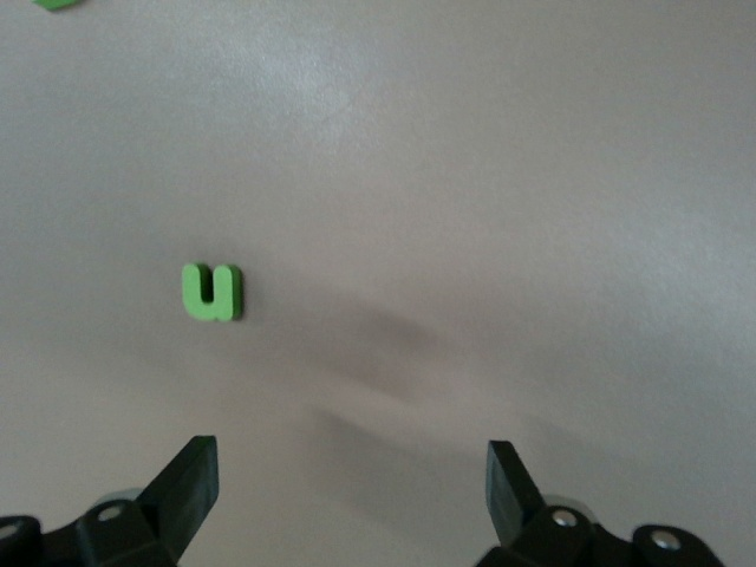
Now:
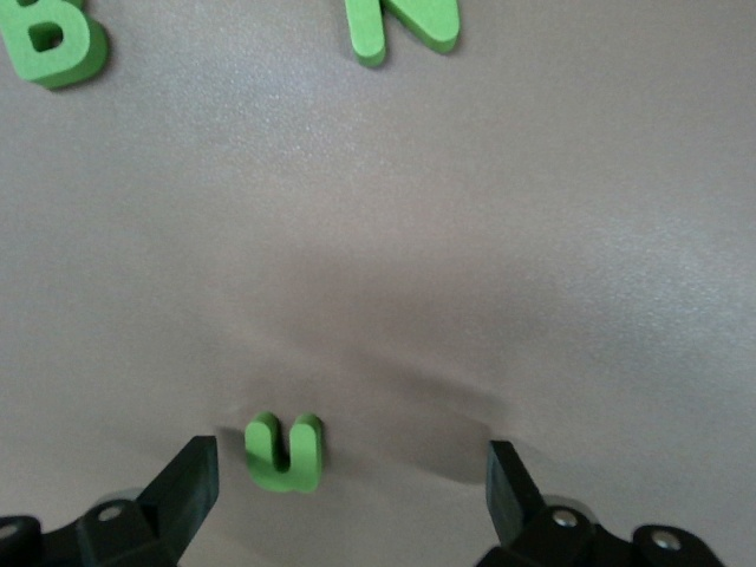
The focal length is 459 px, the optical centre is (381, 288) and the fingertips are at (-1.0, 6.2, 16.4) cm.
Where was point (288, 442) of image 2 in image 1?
[213, 280]
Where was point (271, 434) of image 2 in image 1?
[200, 274]
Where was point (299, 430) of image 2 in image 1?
[219, 270]
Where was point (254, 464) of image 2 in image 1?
[187, 296]
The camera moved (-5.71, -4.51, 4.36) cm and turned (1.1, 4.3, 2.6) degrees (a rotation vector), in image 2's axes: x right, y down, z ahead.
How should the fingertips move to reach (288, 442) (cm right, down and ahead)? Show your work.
Match in image 1: (213, 280)
Lens distortion: small
Corrected for the turn = (213, 280) rotated by (-1.1, -4.3, -2.6) degrees = (173, 297)
Disparity in y = 297 - 442 = -145 px
Pixels from centre = 297 - 288 = 9 px
Depth = (focal length * move down - pixels from centre * move ahead) / disparity = (459 * (-4.51) - 9 * 4.36) / (-145) = (-2070.09 - 39.24) / (-145) = -2109.33 / (-145) = 14.5 cm
Right of the camera = (x - centre x) * depth / focal length = (288 - 381) * 14.5 / 459 = -2.9 cm
Down from the camera = (y - centre y) * depth / focal length = (442 - 288) * 14.5 / 459 = 4.9 cm
Offset = (right, down, depth) - fingertips = (-2.9, 4.9, 14.5) - (-1.0, 6.2, 16.4) = (-1.9, -1.3, -1.9) cm
Is that point where the fingertips would close? maybe
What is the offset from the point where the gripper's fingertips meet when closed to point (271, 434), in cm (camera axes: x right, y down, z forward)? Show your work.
Match in image 1: (200, 274)
Lens distortion: small
Corrected for the turn = (200, 274) rotated by (-1.1, -4.3, -2.6) degrees = (159, 292)
Disparity in y = 292 - 434 = -142 px
Pixels from centre = 292 - 288 = 4 px
Depth = (focal length * move down - pixels from centre * move ahead) / disparity = (459 * (-4.51) - 4 * 4.36) / (-142) = (-2070.09 - 17.44) / (-142) = -2087.53 / (-142) = 14.7 cm
Right of the camera = (x - centre x) * depth / focal length = (271 - 381) * 14.7 / 459 = -3.5 cm
Down from the camera = (y - centre y) * depth / focal length = (434 - 288) * 14.7 / 459 = 4.7 cm
Offset = (right, down, depth) - fingertips = (-3.5, 4.7, 14.7) - (-1.0, 6.2, 16.4) = (-2.5, -1.5, -1.7) cm
Is that point where the fingertips would close? maybe
